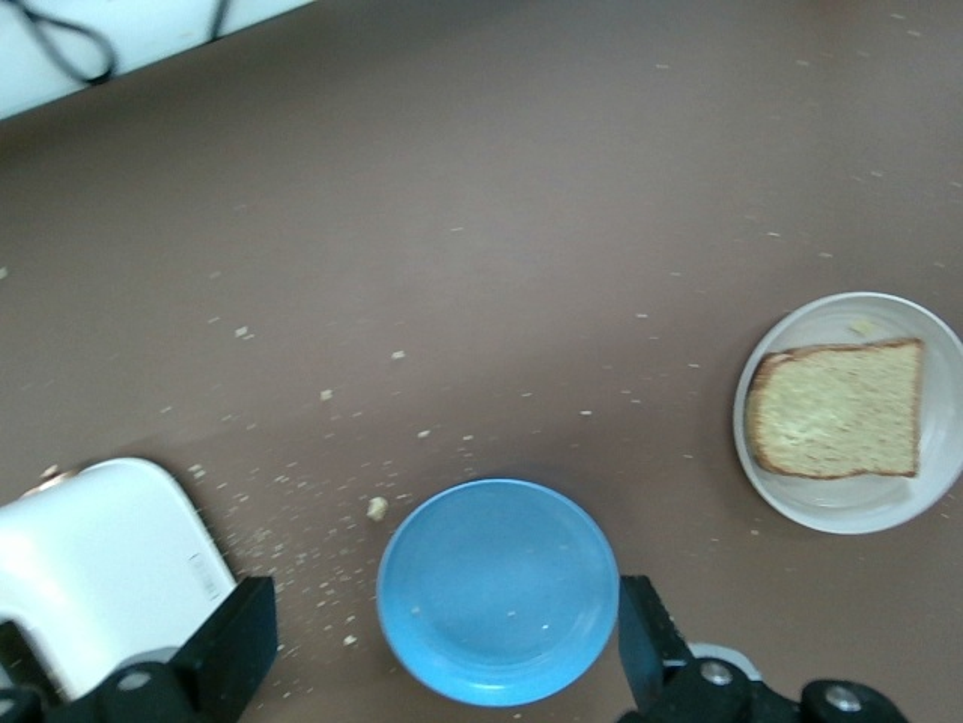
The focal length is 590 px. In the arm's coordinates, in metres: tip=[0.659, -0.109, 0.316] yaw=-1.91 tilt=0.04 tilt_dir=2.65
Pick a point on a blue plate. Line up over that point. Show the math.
Blue plate: at (500, 576)
Spot straight below the gripper: (476, 395)
Gap right in the image ≈ 0.018 m
Gap up in the image ≈ -0.155 m
Image right, in the arm's axes = (cos(yaw), sin(yaw)) = (cos(-1.91), sin(-1.91)) = (-0.333, -0.943)
Image up, in the arm's axes = (-sin(yaw), cos(yaw)) = (0.943, -0.333)
Move = gap right × image right + gap up × image up = 0.018 × (-0.333, -0.943) + (-0.155) × (0.943, -0.333) = (-0.152, 0.035) m
New position = tip + move = (0.659, -0.109) + (-0.152, 0.035) = (0.507, -0.074) m
Distance to move = √((-0.152)² + 0.035²) = 0.156 m
Lined up to begin with (within 0.02 m)? 0.156 ≥ 0.02, so no
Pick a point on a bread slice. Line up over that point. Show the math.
Bread slice: at (834, 407)
Spot straight below the gripper: (476, 395)
Gap right in the image ≈ 0.287 m
Gap up in the image ≈ -0.012 m
Image right, in the arm's axes = (cos(yaw), sin(yaw)) = (cos(-1.91), sin(-1.91)) = (-0.333, -0.943)
Image up, in the arm's axes = (-sin(yaw), cos(yaw)) = (0.943, -0.333)
Move = gap right × image right + gap up × image up = 0.287 × (-0.333, -0.943) + (-0.012) × (0.943, -0.333) = (-0.107, -0.267) m
New position = tip + move = (0.659, -0.109) + (-0.107, -0.267) = (0.552, -0.376) m
Distance to move = √((-0.107)² + (-0.267)²) = 0.288 m
Lined up to begin with (within 0.02 m)? 0.288 ≥ 0.02, so no
